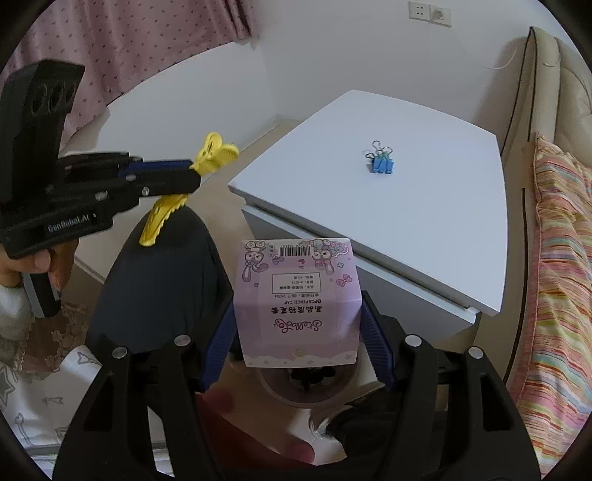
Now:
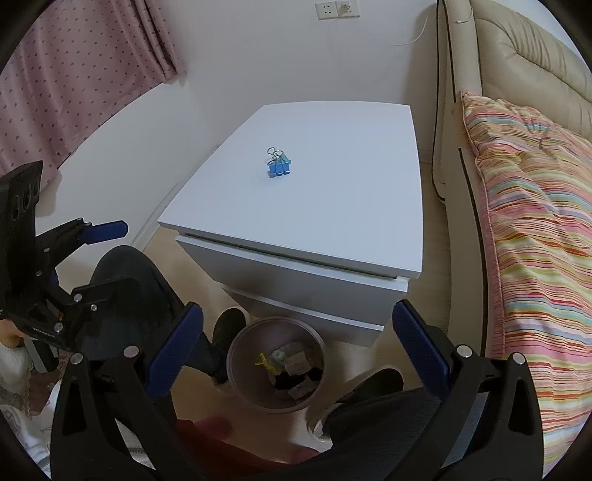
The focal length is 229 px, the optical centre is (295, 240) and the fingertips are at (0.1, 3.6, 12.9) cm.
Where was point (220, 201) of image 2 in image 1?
[310, 182]
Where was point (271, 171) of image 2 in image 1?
[374, 167]
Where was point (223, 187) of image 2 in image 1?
[313, 167]
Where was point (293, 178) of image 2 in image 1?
[395, 180]
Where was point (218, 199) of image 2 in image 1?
[307, 179]
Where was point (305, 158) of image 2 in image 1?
[405, 162]
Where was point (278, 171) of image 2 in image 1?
[381, 168]
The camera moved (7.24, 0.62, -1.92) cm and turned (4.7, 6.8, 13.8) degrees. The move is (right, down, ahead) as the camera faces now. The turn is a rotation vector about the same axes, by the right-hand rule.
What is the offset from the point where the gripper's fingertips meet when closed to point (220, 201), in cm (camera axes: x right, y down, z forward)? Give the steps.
Match in image 1: (310, 182)
Lens distortion: too large to triangulate
Depth by eye ≈ 28.9 cm
Right of the camera ≈ -10.0 cm
Down from the camera ≈ -5.2 cm
From the fingertips = (right, down, depth) − fingertips = (-10.0, -5.2, 28.9) − (0.1, 3.6, 12.9) = (-10.1, -8.8, 16.0) cm
Would the fingertips close on that exact spot? no
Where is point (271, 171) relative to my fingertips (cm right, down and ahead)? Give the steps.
Match in image 1: (374, 167)
Lens distortion: too large to triangulate
Depth by eye ≈ 28.6 cm
Right of the camera ≈ -3.1 cm
Down from the camera ≈ -8.9 cm
From the fingertips = (right, down, depth) − fingertips = (-3.1, -8.9, 28.6) − (0.1, 3.6, 12.9) = (-3.2, -12.5, 15.7) cm
Would the fingertips close on that exact spot? no
